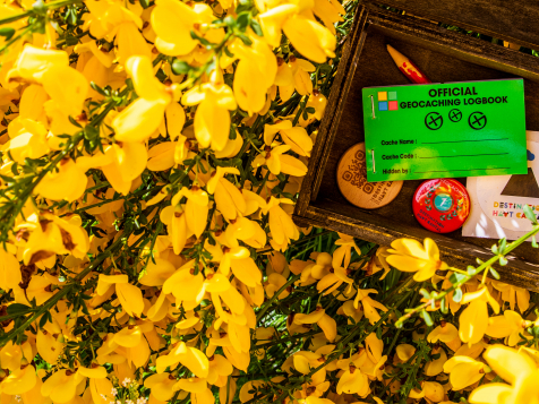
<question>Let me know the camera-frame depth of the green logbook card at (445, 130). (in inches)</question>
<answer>18.1 inches</answer>
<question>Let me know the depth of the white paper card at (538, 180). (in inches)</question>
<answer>18.3 inches</answer>
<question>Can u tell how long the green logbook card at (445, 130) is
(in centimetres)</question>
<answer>9.3 centimetres</answer>
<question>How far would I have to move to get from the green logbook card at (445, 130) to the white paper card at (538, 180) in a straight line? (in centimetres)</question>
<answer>6.3 centimetres</answer>
